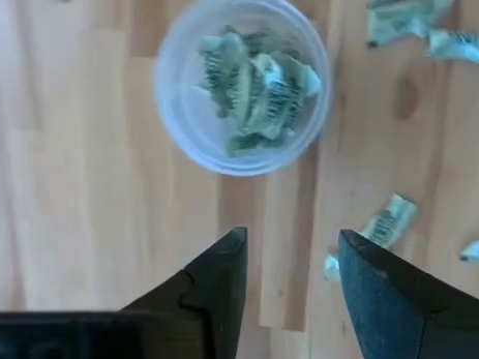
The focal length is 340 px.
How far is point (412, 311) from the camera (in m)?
0.068
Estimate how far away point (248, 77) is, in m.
0.209
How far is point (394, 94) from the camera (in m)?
0.264
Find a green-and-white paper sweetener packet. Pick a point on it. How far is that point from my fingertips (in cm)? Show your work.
Where the fingertips would meet: at (298, 248), depth ≈ 11.0 cm
Green-and-white paper sweetener packet: at (452, 45), depth ≈ 24.6 cm
Forward = object depth - fingertip depth = 24.6 - 11.0 = 13.6 cm
Right of the fingertips ≈ 12.7 cm
Down from the fingertips ≈ -12.6 cm
Total distance = sqrt(forward^2 + right^2 + down^2) = sqrt(13.6^2 + 12.7^2 + (-12.6)^2) = 22.5 cm
